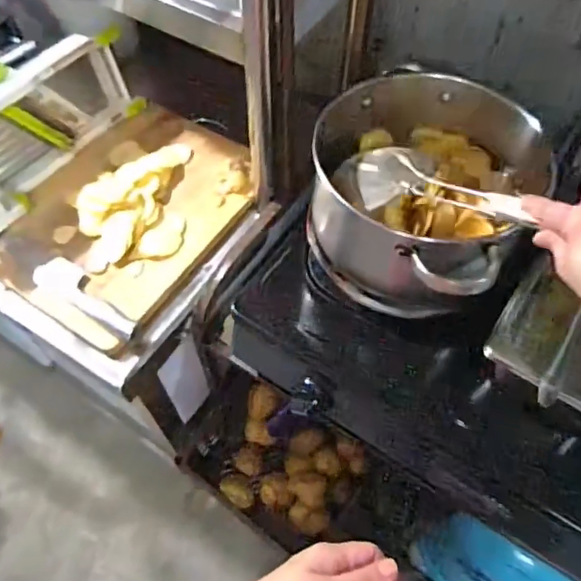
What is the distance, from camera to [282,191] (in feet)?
2.58

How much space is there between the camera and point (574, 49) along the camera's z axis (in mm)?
691

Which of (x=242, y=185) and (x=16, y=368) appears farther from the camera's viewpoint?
(x=16, y=368)

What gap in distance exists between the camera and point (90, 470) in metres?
1.34

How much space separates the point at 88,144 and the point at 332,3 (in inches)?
17.27

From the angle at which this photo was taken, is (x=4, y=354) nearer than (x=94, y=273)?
No

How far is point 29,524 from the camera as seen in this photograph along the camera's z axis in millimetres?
1249

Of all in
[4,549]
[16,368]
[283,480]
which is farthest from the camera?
[16,368]

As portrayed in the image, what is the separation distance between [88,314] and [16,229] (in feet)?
0.67

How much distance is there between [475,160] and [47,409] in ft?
3.91

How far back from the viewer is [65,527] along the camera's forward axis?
128.0 centimetres

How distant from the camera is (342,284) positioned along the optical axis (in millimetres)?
633

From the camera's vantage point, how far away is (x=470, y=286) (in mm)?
496

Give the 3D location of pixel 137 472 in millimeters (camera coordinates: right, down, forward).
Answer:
(-405, 479, 1373)

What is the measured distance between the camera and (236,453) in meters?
0.97

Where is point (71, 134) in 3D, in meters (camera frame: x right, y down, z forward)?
(-0.350, -0.249, 0.833)

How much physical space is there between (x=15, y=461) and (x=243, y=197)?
41.21 inches

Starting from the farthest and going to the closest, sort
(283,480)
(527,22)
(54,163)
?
1. (283,480)
2. (54,163)
3. (527,22)

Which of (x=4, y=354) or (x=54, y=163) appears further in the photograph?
(x=4, y=354)

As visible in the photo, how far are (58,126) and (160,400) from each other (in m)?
0.45

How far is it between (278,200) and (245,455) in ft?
1.59

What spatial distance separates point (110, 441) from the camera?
4.464ft

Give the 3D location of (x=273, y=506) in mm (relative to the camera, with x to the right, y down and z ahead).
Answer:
(-31, 381, 919)
